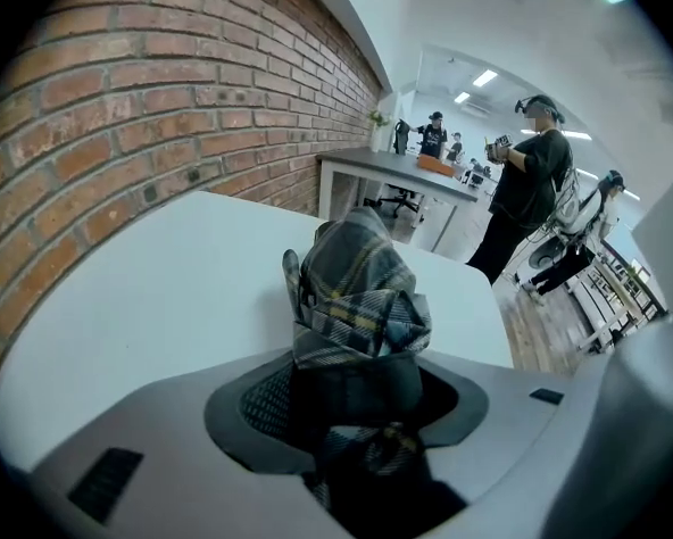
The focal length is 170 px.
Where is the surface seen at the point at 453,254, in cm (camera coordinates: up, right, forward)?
(14.1, 111.2, 143.4)

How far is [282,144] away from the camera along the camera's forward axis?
56.0cm

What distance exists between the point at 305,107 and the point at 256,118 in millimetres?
296

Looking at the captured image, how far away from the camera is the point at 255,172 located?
0.50 m

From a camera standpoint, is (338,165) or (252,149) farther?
(338,165)

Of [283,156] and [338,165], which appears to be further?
[338,165]

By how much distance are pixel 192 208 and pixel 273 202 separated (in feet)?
1.38

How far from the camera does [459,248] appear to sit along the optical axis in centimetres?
151.4

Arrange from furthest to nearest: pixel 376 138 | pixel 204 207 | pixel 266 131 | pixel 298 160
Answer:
pixel 376 138 > pixel 298 160 > pixel 266 131 > pixel 204 207

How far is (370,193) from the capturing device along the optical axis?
193.9 centimetres

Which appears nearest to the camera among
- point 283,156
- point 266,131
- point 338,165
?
point 266,131

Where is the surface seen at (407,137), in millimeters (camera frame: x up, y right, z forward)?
(1611, 844, 1655)

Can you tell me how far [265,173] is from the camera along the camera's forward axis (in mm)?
551

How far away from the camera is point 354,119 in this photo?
1.05 m

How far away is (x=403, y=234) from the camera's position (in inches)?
62.68

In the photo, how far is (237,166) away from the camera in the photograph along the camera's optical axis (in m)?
0.43

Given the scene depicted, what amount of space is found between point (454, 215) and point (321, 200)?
0.73m

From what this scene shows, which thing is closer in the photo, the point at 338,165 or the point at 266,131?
the point at 266,131

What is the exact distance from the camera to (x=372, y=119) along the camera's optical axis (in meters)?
1.07

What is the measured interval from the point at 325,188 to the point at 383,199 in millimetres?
1319

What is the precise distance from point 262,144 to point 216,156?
18.2 cm

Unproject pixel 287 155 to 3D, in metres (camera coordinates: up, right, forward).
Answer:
(0.464, -0.207, 0.611)

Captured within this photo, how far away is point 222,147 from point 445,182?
3.003ft
